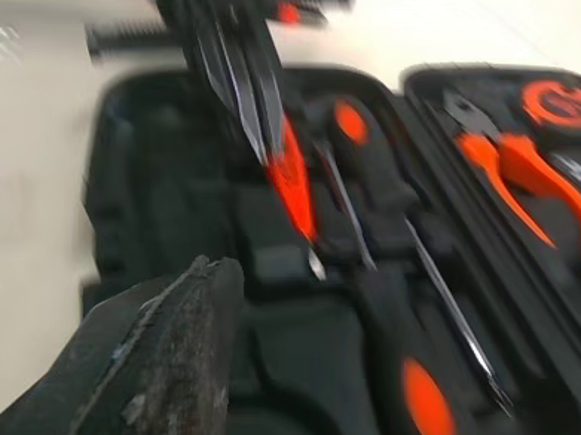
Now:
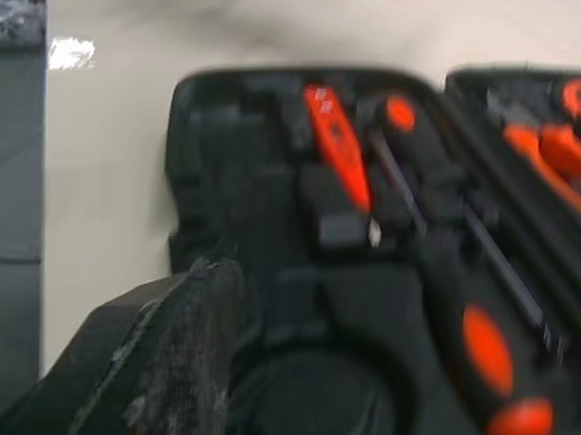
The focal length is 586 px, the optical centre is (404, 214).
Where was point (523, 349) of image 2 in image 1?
[468, 402]
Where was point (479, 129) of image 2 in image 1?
[433, 140]
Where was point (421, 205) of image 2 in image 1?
[366, 231]
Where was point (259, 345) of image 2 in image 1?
hidden
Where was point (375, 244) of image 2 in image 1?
[315, 277]
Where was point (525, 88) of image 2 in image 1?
[485, 90]
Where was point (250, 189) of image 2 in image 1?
[183, 211]
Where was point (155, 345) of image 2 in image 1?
on the gripper
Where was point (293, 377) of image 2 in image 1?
out of view
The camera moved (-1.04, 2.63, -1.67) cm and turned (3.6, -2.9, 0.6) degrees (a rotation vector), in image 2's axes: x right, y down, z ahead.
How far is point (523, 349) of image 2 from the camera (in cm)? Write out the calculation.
In image 1: (468, 402)
Lens distortion: small
Corrected for the turn = (468, 402) rotated by (-3.6, 2.9, -0.6) degrees = (502, 444)
Shift in y = 444 - 349 = 95 px
Pixels from centre = 444 - 214 = 230 px
Depth = (focal length * move down - pixels from centre * move ahead) / shift = (586 * 2.63 - 230 * (-1.67)) / 95 = (1541.18 - (-384.1)) / 95 = 1925.28 / 95 = 20.3 cm
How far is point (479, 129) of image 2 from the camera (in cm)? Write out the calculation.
In image 1: (433, 140)
Lens distortion: small
Corrected for the turn = (433, 140) rotated by (-3.6, 2.9, -0.6) degrees = (462, 177)
Shift in y = 177 - 129 = 48 px
Pixels from centre = 177 - 214 = -37 px
Depth = (focal length * move down - pixels from centre * move ahead) / shift = (586 * 2.63 - (-37) * (-1.67)) / 48 = (1541.18 - 61.79) / 48 = 1479.39 / 48 = 30.8 cm
